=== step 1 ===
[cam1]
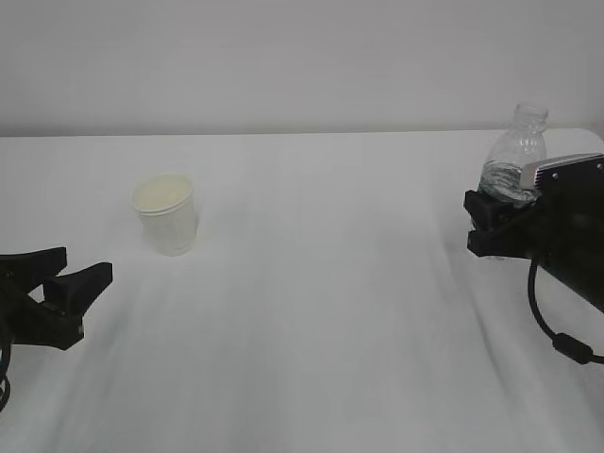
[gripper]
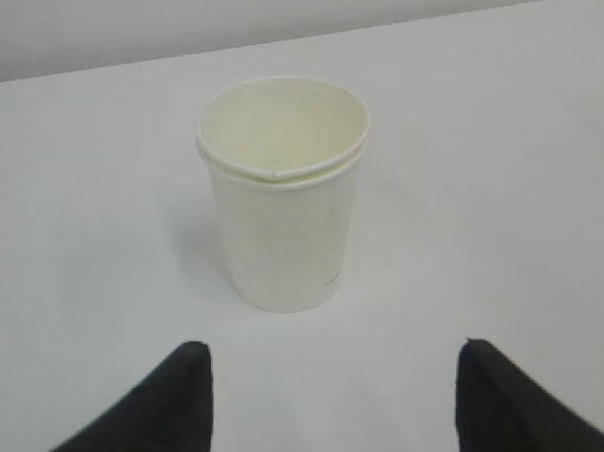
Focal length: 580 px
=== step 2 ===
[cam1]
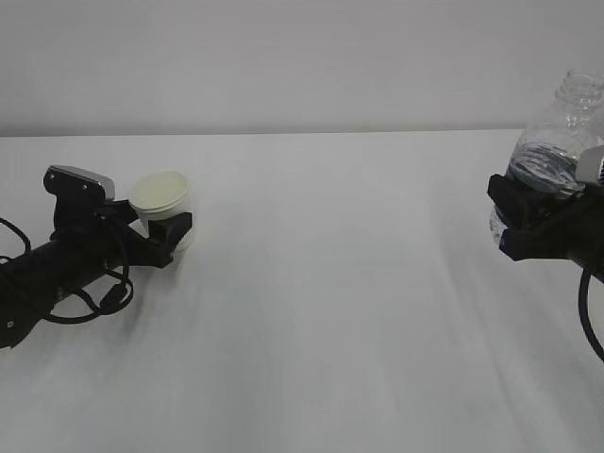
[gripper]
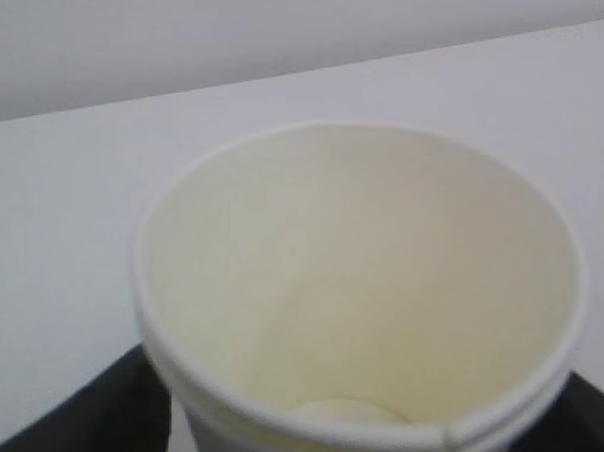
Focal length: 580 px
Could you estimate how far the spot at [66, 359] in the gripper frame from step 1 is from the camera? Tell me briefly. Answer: Close to 25cm.
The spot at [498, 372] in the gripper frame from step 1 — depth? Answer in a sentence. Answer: Its depth is about 10cm.
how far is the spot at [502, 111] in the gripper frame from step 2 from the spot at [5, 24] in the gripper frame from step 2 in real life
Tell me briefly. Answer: About 26cm, straight-line.
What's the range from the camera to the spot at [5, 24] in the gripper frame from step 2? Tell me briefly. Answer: 30cm.
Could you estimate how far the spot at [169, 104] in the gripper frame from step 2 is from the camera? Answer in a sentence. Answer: It's roughly 32cm from the lens.
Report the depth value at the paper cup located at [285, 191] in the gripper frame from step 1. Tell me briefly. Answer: Maybe 21cm.
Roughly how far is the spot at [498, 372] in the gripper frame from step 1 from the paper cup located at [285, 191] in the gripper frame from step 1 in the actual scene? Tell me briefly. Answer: 13cm or so.
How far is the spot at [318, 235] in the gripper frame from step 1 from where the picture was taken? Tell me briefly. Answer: Around 24cm.
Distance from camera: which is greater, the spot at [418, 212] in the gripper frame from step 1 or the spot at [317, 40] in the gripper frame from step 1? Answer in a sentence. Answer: The spot at [317, 40] in the gripper frame from step 1 is more distant.
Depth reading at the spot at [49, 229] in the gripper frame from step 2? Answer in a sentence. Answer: It's 23cm away.
